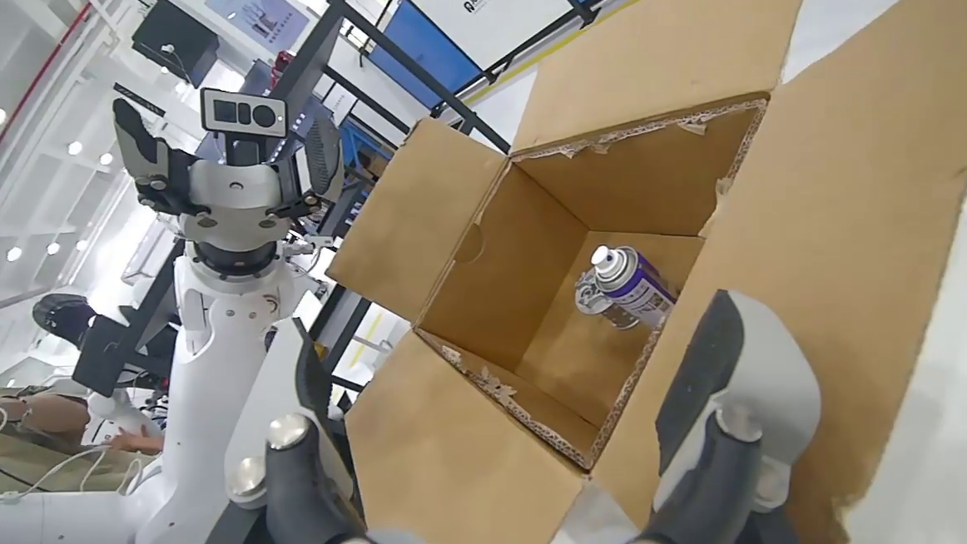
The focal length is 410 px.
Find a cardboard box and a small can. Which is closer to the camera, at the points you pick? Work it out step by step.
Cardboard box: pixel (478, 432), depth ≈ 26.8 cm
Small can: pixel (630, 283), depth ≈ 32.6 cm
Depths: 26.8 < 32.6
Closer: cardboard box
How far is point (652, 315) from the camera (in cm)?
35.3
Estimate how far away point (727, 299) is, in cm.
9.3
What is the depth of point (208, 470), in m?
0.385
